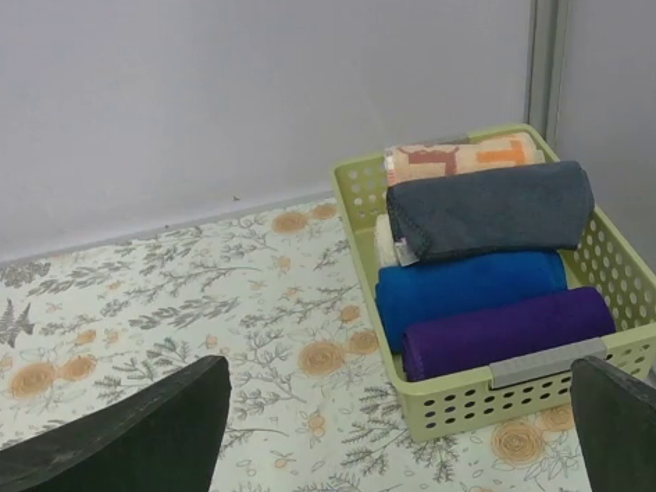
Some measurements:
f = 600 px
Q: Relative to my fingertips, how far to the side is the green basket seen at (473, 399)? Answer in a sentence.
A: Relative to the jaws, the side-to-side position of the green basket seen at (473, 399) is 5.1 centimeters to the right.
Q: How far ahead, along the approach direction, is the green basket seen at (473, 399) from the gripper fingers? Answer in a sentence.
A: The forward distance from the fingertips along the approach axis to the green basket seen at (473, 399) is 13.5 centimeters.
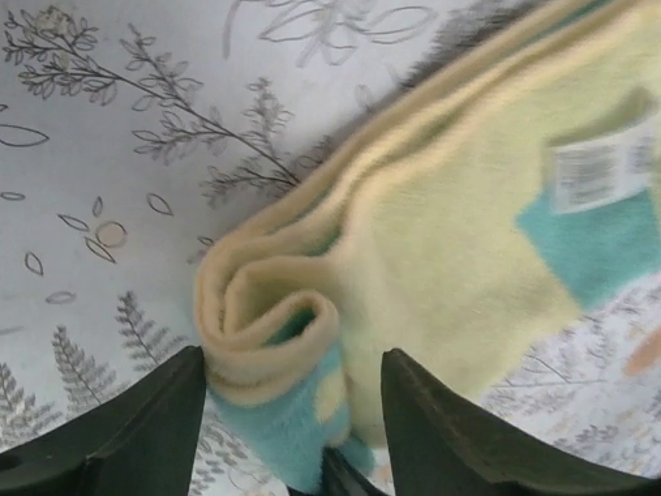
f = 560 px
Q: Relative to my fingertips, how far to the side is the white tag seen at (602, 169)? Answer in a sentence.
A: Relative to the jaws, the side-to-side position of the white tag seen at (602, 169) is 10.1 centimeters to the right.
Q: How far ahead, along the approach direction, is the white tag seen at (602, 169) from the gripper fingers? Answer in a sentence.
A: The forward distance from the fingertips along the approach axis to the white tag seen at (602, 169) is 6.6 centimeters.
